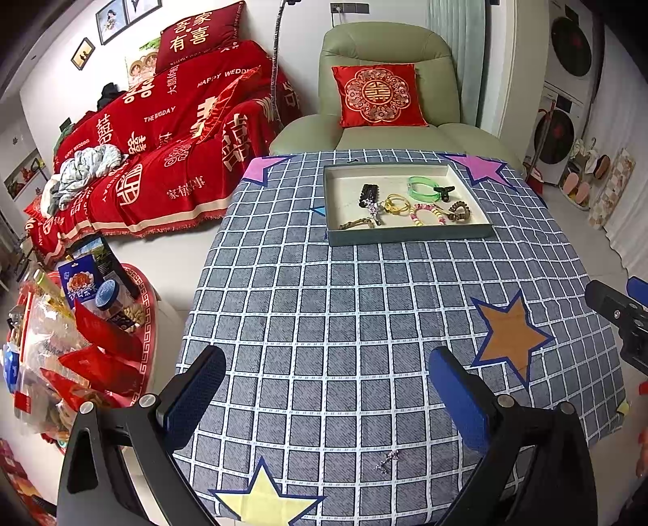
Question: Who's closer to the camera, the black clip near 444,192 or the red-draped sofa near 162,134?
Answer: the black clip

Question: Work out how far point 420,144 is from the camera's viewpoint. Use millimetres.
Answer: about 828 millimetres

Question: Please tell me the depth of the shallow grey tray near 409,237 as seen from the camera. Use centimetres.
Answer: about 38.7 centimetres

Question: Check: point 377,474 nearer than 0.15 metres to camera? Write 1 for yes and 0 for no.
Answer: 0

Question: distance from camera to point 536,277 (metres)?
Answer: about 0.329 metres

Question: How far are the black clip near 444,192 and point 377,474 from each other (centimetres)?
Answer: about 48.3 centimetres

